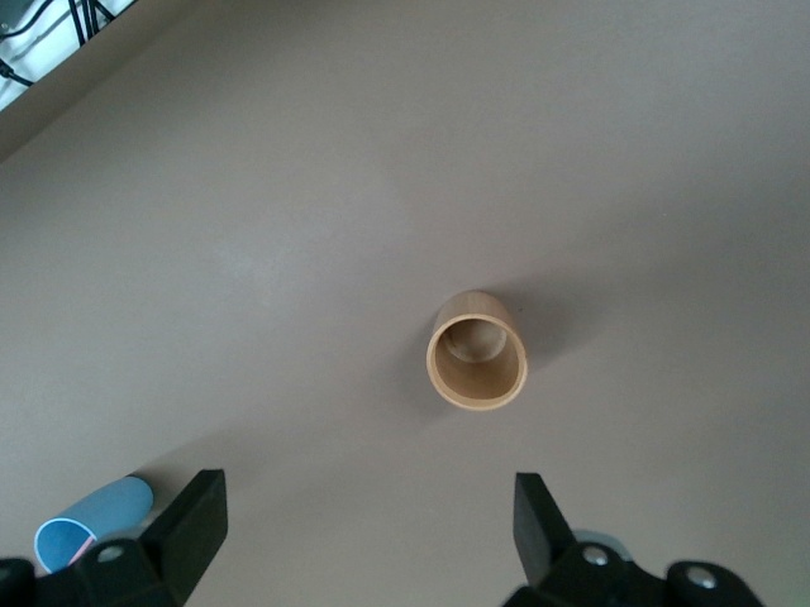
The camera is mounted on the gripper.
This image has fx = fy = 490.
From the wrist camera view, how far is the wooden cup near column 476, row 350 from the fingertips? Approx. 0.364m
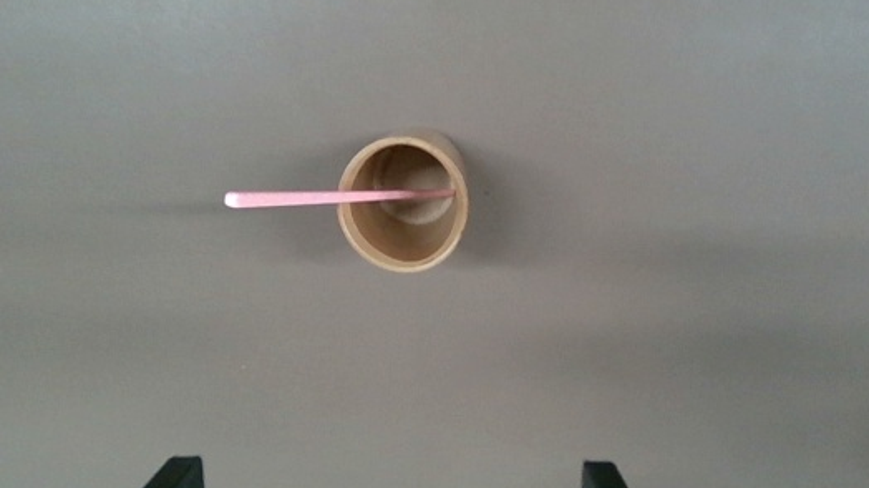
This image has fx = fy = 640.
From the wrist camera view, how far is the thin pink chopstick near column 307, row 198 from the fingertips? Approx. 0.224m
